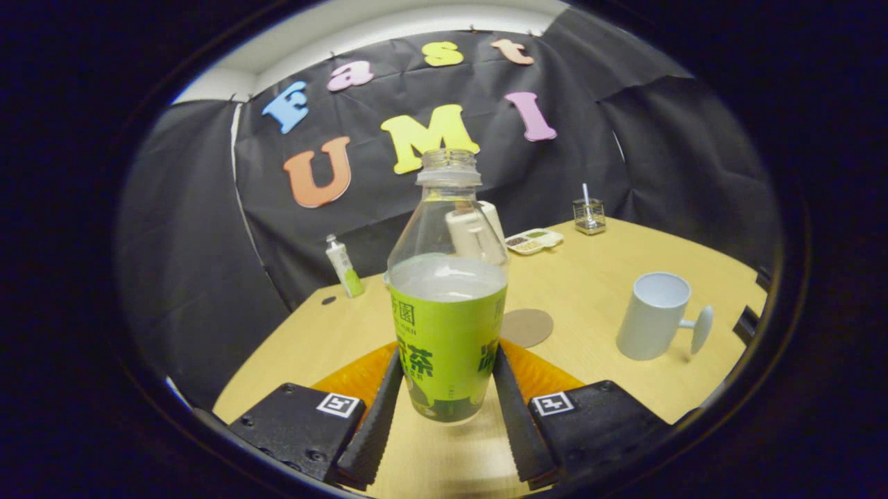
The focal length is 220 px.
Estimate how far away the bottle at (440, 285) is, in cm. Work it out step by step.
True span ≈ 5.6 cm
Opposite edges: (389, 283), (505, 288)
Span in the image = √((505 − 389)² + (288 − 283)²) = 116 px
Depth = focal length × true span ÷ span in the image = 220 × 5.6 ÷ 116 = 10.6 cm
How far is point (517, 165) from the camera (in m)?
0.79
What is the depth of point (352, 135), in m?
0.73
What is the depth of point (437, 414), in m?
0.12
